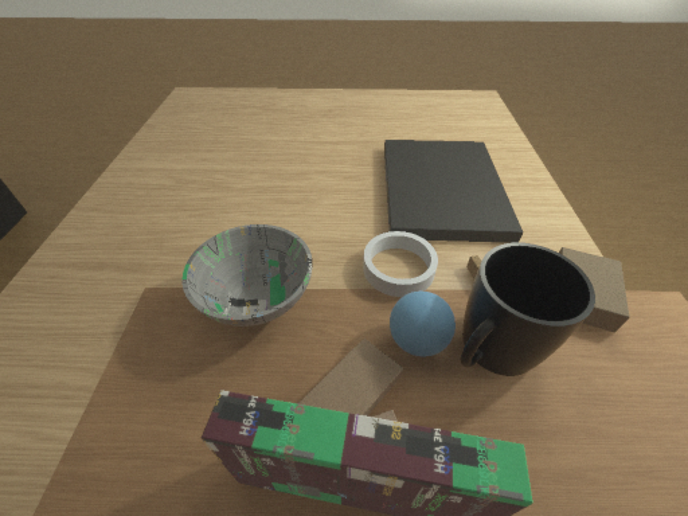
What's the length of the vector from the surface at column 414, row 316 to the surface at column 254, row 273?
Approximately 8 inches.
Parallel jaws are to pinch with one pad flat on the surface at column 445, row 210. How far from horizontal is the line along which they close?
Approximately 90 degrees.
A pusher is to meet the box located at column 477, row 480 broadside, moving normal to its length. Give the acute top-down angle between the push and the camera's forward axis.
Approximately 10 degrees.
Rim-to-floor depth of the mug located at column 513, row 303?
Approximately 4 inches.
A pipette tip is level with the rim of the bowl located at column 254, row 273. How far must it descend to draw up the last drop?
Approximately 2 inches.
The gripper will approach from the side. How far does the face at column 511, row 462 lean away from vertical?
Approximately 90 degrees.
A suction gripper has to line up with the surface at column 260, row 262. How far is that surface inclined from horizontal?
Approximately 49 degrees.
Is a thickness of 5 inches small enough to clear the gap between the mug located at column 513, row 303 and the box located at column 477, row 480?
No.
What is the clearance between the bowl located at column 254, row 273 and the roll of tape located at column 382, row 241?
Approximately 3 inches.
